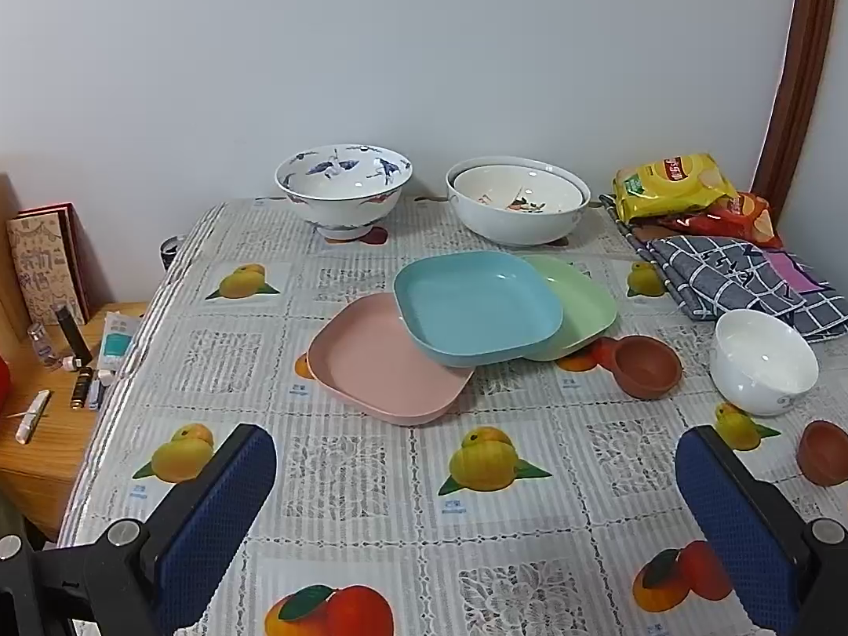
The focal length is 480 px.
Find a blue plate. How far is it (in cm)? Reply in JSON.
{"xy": [482, 307], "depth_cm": 45.4}
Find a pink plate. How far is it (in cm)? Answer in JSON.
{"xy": [365, 357], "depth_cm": 43.0}
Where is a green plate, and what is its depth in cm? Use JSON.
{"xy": [587, 303], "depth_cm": 52.7}
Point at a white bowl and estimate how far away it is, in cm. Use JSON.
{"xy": [752, 347], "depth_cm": 45.4}
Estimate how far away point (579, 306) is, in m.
0.527
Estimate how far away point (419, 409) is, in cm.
38.5
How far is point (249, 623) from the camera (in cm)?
22.6
